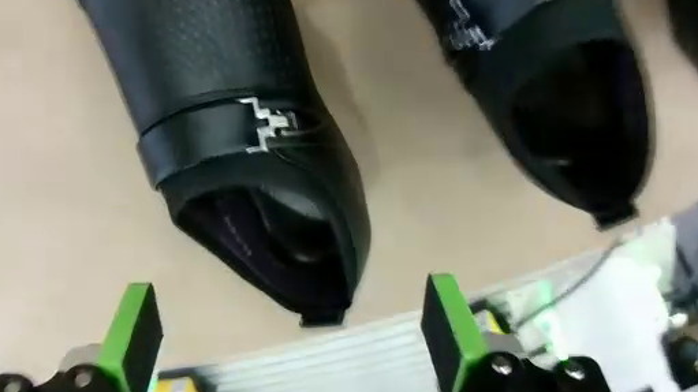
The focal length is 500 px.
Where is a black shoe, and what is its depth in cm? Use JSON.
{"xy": [249, 161], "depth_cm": 20.6}
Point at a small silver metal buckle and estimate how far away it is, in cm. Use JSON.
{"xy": [279, 124], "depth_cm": 21.4}
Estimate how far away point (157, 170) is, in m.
0.212
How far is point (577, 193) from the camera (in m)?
0.205
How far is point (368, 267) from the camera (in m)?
0.372
